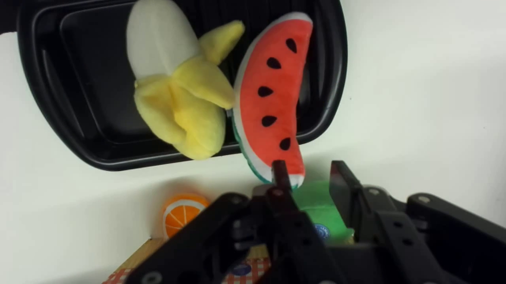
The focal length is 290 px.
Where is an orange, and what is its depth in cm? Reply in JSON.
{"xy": [187, 204], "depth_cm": 28.9}
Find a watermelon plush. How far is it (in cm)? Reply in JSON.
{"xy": [271, 67], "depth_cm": 20.0}
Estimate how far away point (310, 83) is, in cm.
26.8
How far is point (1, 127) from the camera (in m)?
0.28
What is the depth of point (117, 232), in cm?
33.4
